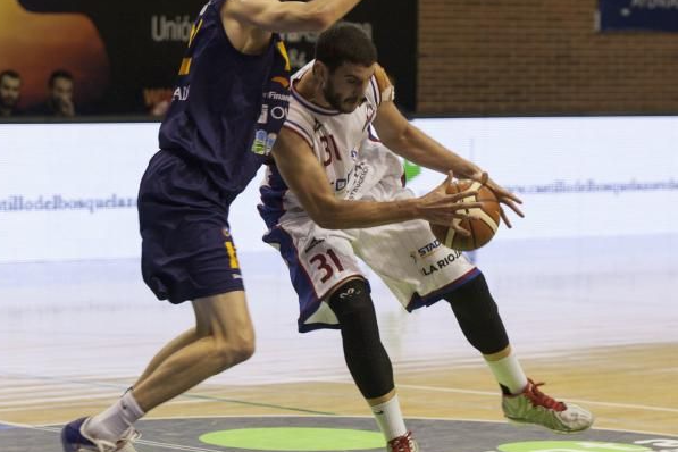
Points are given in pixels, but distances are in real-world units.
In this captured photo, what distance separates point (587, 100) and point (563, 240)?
465cm

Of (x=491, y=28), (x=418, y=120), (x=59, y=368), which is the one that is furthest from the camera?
(x=491, y=28)

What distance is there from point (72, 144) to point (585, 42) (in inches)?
333

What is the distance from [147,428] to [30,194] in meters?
7.31

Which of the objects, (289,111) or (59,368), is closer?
(289,111)

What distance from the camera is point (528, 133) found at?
1731 centimetres

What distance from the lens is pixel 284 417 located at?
8166 millimetres

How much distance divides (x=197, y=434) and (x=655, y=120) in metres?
11.2

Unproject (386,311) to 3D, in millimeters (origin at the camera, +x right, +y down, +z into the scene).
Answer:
(304, 546, 12371)

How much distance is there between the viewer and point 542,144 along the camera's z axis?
57.1 feet

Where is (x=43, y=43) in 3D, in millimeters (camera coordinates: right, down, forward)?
(-2805, -1731, 18382)

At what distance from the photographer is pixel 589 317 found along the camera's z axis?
12129 mm

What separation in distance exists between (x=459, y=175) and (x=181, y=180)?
114cm

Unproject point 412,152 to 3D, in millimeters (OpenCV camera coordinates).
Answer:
(273, -271, 7159)

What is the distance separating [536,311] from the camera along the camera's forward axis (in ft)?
40.6

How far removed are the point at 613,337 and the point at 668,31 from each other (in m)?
11.8

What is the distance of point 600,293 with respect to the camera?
44.3 feet

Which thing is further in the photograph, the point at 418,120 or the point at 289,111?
the point at 418,120

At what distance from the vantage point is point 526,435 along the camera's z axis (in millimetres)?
7749

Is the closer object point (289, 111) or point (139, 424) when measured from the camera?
point (289, 111)

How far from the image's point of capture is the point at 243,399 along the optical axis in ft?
28.7

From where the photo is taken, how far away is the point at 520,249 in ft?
54.7

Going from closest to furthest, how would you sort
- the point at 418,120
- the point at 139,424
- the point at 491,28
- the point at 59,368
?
the point at 139,424
the point at 59,368
the point at 418,120
the point at 491,28
